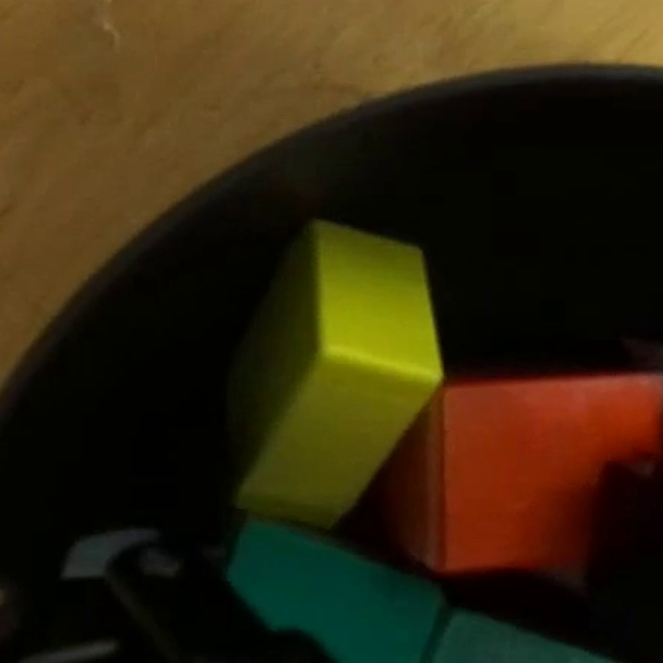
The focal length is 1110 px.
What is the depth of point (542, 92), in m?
0.13
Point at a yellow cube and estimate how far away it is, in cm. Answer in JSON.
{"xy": [340, 363], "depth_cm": 13.8}
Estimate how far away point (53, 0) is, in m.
0.19
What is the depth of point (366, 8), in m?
0.19
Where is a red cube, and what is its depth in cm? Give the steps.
Pixel: (544, 468)
Edges: (516, 376), (516, 568)
Apparent span = 568 - 376 = 192 px
Actual span: about 2.7 cm
Distance from the camera = focal length * actual span / apparent span = 1110 * 2.7 / 192 = 15.6 cm
